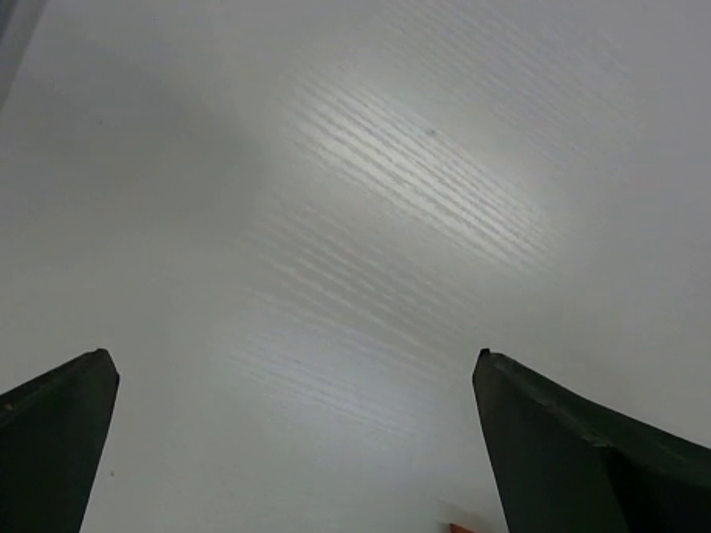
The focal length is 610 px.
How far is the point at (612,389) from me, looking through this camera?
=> 0.363 m.
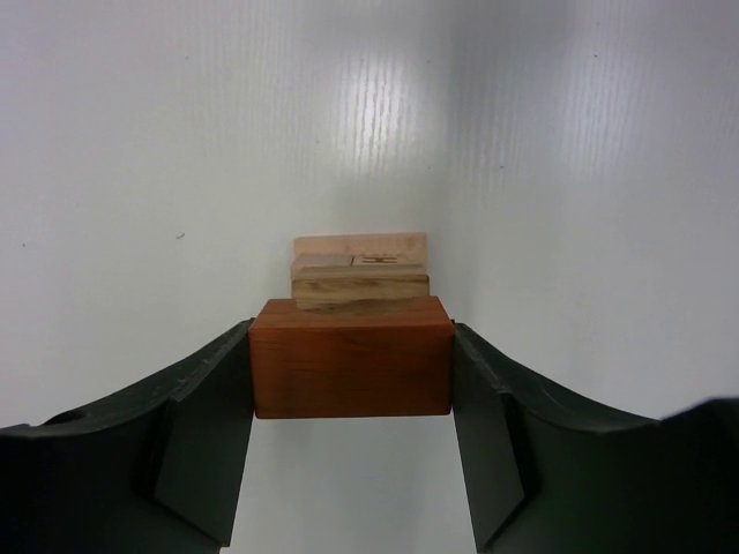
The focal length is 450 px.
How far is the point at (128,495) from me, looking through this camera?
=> 0.068 m.
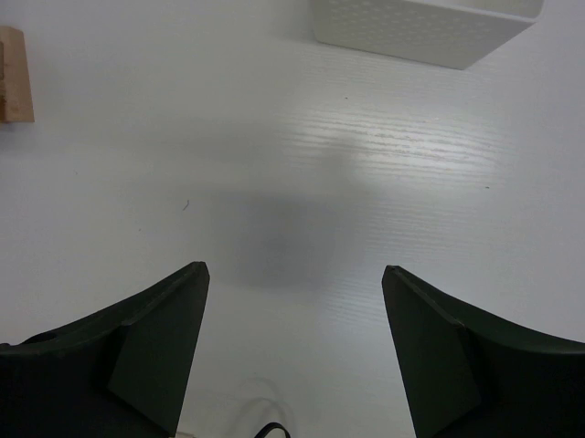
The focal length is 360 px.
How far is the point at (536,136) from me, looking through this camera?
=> 0.273 m.
